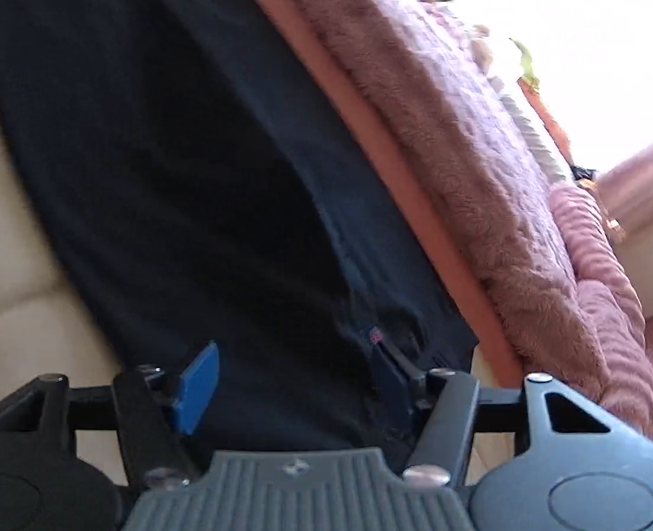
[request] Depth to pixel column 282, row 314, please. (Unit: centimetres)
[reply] Close to 30.0 cm.
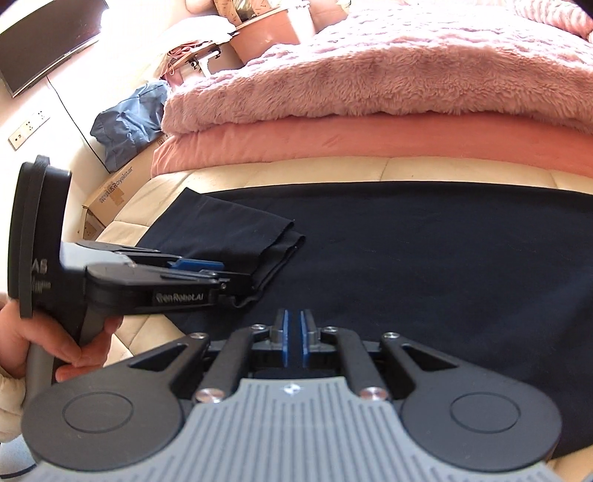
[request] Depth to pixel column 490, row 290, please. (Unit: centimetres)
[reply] Close to 15.7 cm.
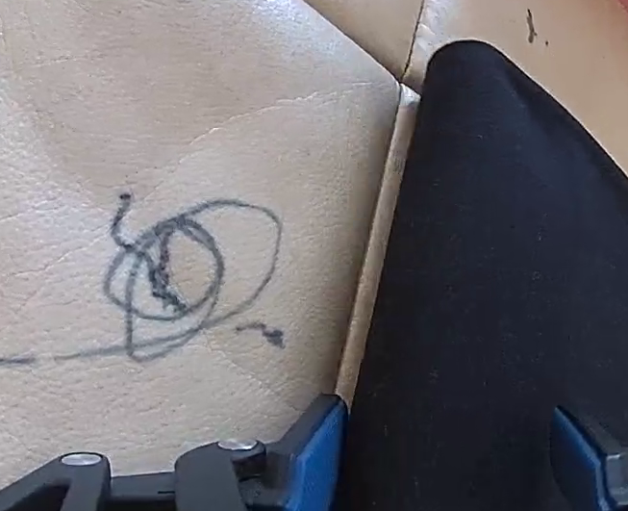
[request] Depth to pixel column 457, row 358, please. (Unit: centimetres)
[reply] Close to 16.8 cm.
